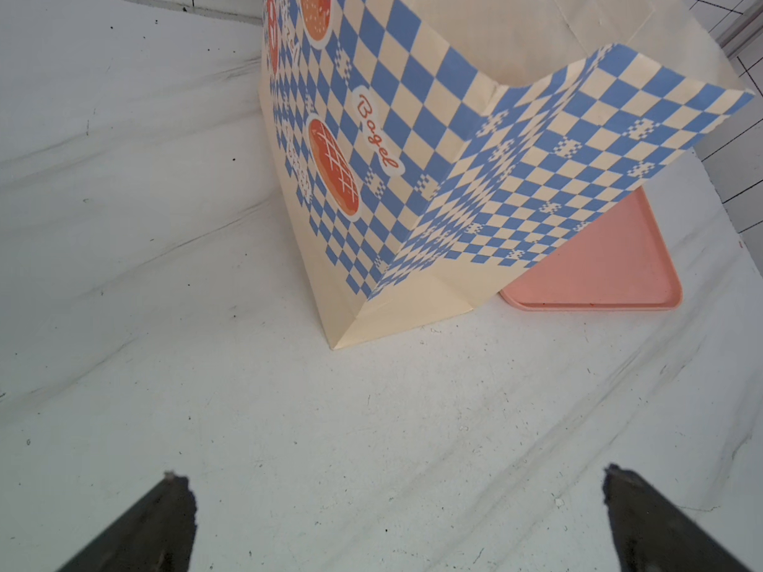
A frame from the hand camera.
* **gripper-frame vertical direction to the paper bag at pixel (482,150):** up
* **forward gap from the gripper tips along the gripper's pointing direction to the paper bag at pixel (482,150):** 8.4 centimetres
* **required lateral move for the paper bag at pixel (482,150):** right
